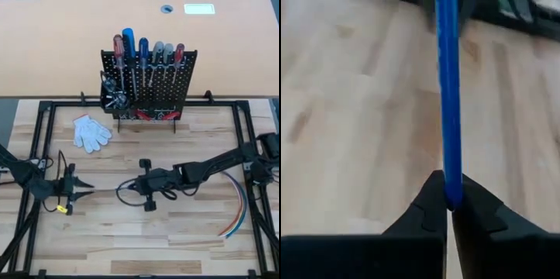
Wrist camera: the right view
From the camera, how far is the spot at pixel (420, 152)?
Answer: Around 0.25 metres
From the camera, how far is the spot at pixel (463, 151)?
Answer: Around 0.26 metres
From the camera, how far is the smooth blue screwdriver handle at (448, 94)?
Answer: Around 0.07 metres
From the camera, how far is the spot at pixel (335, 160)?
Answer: Around 0.23 metres
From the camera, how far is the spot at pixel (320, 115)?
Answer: Around 0.25 metres
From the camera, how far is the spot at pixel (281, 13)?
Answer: Around 0.33 metres
